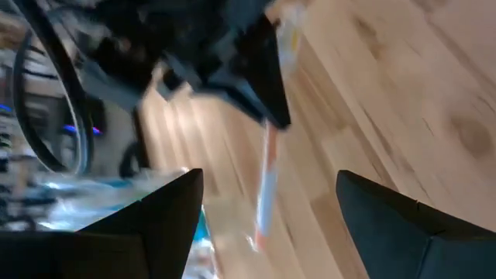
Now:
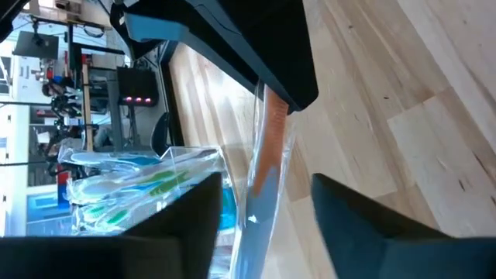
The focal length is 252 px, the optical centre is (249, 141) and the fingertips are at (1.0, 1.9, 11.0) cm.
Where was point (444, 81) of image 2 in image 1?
[352, 116]
